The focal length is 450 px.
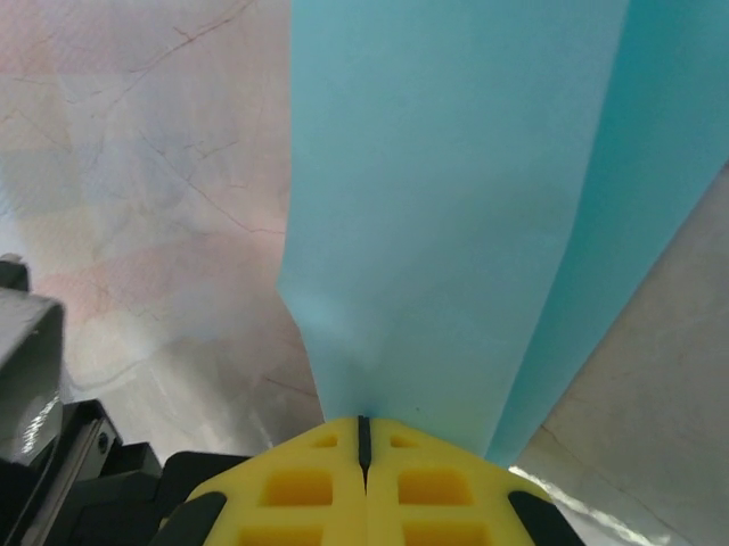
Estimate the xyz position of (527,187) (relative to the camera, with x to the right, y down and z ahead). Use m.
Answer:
(0.026, -0.014, 0.069)

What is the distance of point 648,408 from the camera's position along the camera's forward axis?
0.07 meters

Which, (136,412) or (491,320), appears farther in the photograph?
(136,412)

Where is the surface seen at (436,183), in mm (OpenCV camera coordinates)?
(14, -16, 78)

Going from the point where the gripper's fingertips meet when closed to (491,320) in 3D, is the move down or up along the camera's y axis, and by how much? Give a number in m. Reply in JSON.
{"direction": "up", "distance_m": 0.027}

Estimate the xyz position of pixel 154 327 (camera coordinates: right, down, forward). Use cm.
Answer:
(-8.8, 2.3, 19.2)

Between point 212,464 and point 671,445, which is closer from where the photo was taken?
point 671,445

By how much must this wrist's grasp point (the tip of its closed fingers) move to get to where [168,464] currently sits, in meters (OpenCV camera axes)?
(-0.050, 0.013, 0.020)

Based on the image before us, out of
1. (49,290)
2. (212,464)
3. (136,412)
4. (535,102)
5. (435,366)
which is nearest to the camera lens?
(535,102)

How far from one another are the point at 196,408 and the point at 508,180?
0.552 ft

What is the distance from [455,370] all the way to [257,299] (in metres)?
0.07

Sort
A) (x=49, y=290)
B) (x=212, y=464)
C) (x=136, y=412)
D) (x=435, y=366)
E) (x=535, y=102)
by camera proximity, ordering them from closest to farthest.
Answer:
(x=535, y=102) → (x=435, y=366) → (x=212, y=464) → (x=136, y=412) → (x=49, y=290)

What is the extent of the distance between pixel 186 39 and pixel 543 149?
9.7cm

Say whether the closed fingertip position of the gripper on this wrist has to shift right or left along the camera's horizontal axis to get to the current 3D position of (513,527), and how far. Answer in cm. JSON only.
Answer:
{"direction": "right", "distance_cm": 1.8}

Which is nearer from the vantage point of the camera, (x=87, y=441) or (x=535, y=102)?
(x=535, y=102)

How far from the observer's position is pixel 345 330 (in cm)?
9.9

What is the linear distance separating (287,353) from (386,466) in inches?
2.60

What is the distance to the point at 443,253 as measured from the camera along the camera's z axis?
0.08 metres

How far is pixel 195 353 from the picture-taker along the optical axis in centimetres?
17.3

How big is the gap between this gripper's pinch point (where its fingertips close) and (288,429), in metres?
0.06

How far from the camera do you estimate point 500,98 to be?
0.07 metres

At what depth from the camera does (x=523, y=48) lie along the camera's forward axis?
0.209ft

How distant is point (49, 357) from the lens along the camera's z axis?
8.7cm

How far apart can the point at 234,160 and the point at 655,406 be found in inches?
4.17

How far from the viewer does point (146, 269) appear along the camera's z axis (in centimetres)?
17.8

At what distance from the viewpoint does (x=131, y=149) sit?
15.4cm
